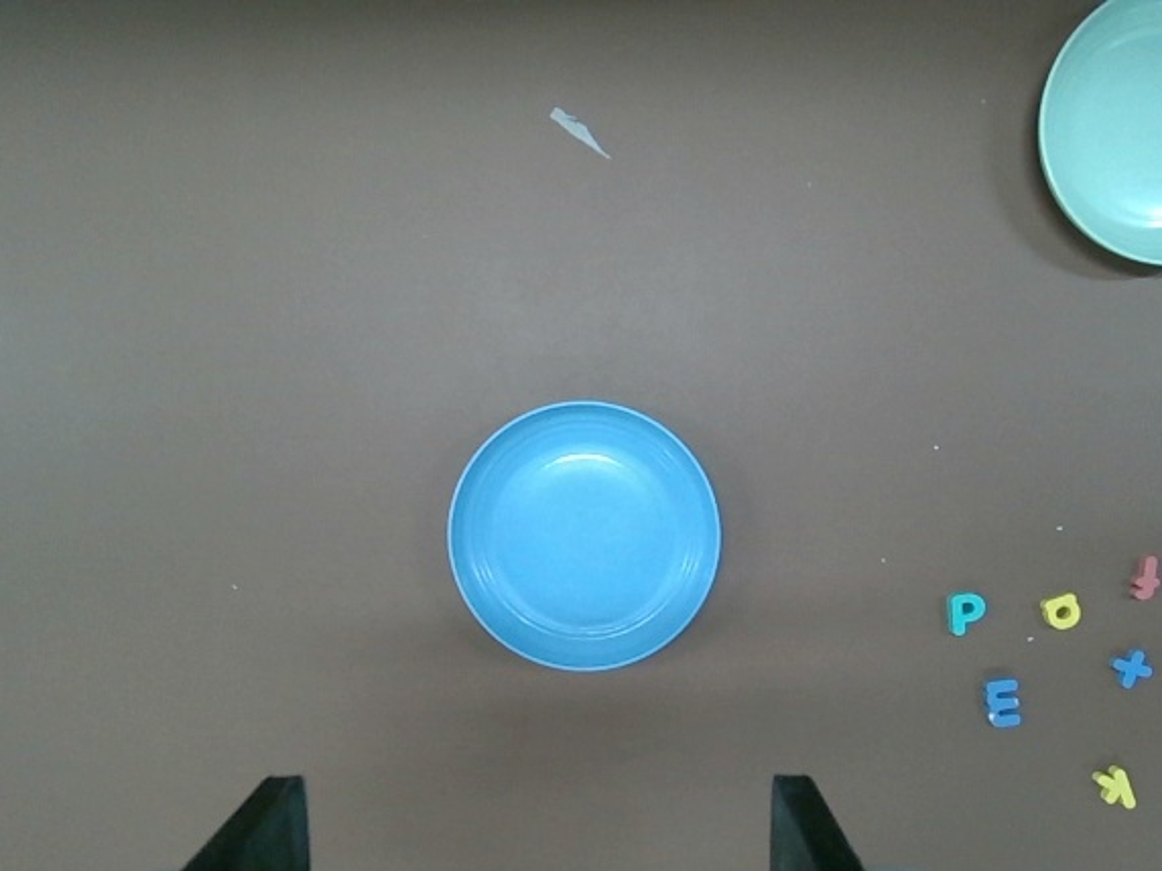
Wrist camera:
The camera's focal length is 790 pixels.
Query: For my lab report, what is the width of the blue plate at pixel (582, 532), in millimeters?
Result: about 197 millimeters
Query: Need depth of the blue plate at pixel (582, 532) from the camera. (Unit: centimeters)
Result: about 58.8 centimeters
